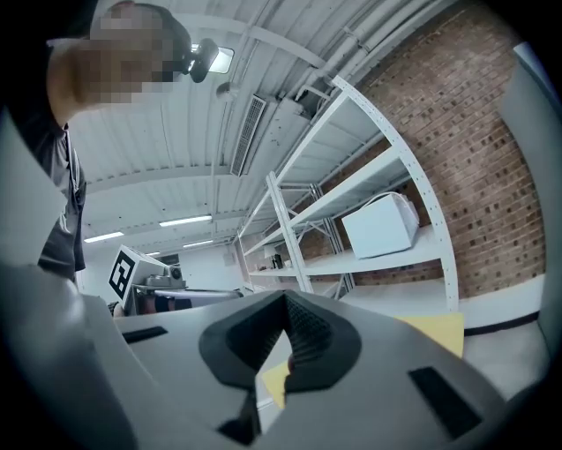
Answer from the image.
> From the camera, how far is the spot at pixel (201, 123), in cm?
Approx. 128.5 cm
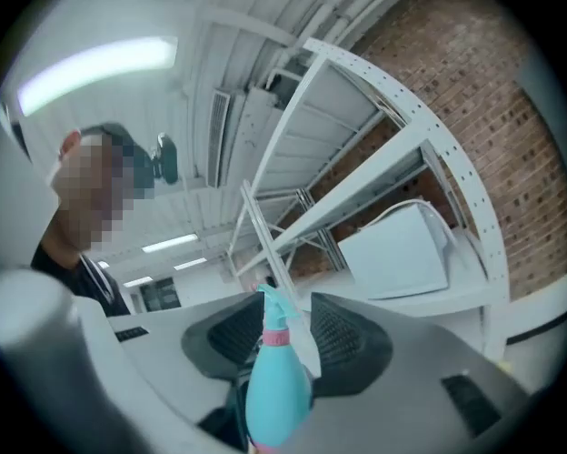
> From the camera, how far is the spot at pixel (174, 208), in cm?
Approx. 216.6 cm
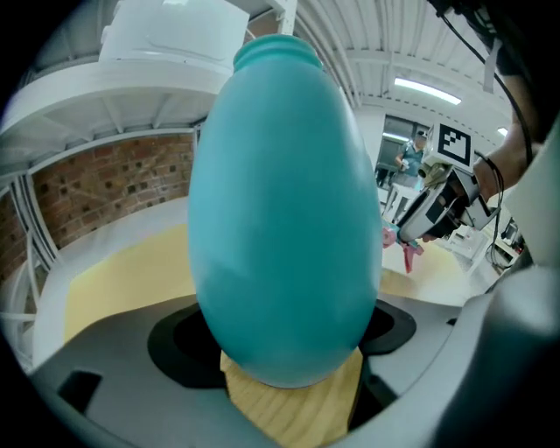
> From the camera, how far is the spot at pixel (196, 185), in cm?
Approx. 5.3 cm
